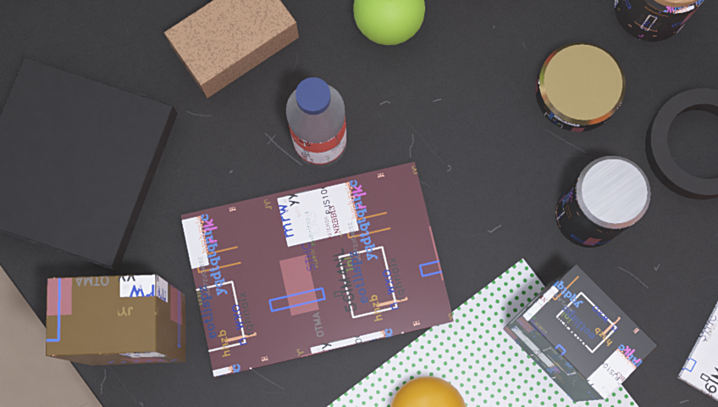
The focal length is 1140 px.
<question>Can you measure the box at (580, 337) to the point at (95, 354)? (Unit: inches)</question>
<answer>roughly 16.0 inches</answer>
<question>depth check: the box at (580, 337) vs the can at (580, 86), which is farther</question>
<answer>the can</answer>
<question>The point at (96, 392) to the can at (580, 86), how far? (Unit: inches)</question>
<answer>roughly 21.9 inches</answer>
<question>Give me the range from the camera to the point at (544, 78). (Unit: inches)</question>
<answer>roughly 44.0 inches</answer>
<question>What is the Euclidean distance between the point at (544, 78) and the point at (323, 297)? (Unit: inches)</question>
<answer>roughly 12.0 inches</answer>
